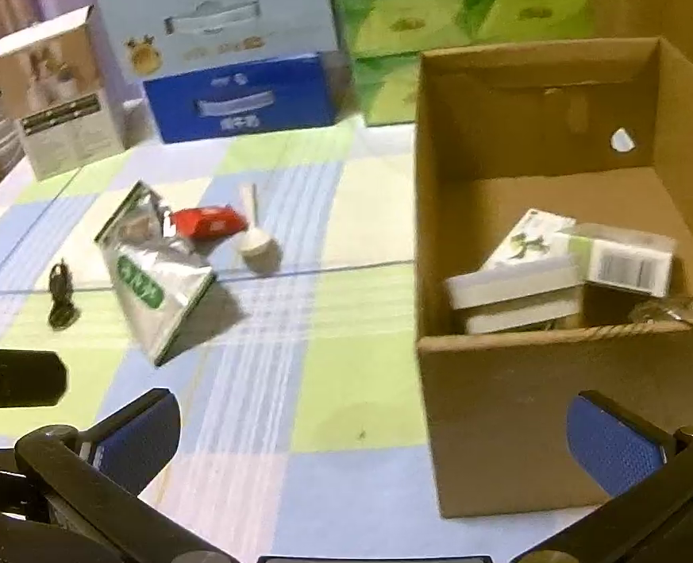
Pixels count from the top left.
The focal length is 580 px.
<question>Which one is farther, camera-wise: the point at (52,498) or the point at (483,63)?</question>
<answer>The point at (483,63)</answer>
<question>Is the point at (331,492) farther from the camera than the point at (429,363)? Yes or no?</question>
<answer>Yes</answer>
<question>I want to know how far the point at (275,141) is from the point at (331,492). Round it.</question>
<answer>18 inches</answer>
